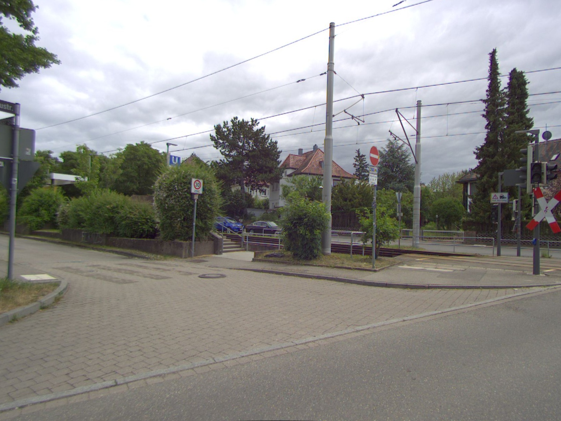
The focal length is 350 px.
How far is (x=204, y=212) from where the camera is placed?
49.3 ft

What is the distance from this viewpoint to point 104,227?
17.4 m

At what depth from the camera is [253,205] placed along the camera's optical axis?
2248 inches

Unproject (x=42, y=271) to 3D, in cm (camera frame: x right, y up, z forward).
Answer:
(-628, -155, 908)

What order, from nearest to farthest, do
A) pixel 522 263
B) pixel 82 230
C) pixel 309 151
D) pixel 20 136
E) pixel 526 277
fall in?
pixel 20 136, pixel 526 277, pixel 522 263, pixel 82 230, pixel 309 151

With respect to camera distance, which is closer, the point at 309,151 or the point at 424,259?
the point at 424,259

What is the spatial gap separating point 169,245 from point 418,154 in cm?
1691

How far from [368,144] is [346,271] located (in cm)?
362

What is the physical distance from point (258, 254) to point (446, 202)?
31.2m

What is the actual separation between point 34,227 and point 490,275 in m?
25.8

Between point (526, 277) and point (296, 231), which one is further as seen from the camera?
point (296, 231)

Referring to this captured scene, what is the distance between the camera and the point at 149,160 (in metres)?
72.4

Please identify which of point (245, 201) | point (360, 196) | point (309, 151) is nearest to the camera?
point (360, 196)

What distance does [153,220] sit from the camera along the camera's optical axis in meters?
17.7

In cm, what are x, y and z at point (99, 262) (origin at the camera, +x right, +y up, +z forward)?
(-597, -165, 1133)

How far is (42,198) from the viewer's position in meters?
24.0

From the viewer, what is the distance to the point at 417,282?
333 inches

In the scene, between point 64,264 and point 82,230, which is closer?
point 64,264

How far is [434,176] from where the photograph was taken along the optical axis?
193 feet

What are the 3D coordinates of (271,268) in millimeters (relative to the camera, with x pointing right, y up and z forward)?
(-279, -1704, 10610)

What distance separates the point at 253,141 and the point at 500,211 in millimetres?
32107

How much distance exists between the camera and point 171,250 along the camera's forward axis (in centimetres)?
1441

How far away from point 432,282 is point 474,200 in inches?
993
